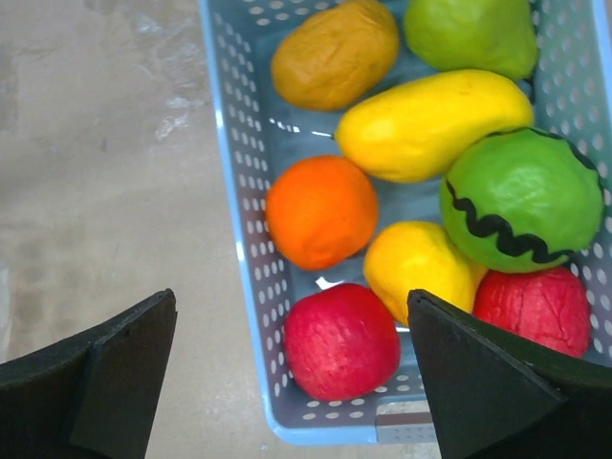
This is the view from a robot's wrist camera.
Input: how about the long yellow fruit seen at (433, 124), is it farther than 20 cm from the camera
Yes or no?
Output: yes
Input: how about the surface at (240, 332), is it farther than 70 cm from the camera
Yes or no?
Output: no
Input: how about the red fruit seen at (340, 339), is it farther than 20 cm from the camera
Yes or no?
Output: yes
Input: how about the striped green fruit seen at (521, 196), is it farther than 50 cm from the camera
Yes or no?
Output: no
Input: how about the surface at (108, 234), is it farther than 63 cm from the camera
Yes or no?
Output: no
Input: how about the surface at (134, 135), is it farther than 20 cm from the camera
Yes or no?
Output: yes
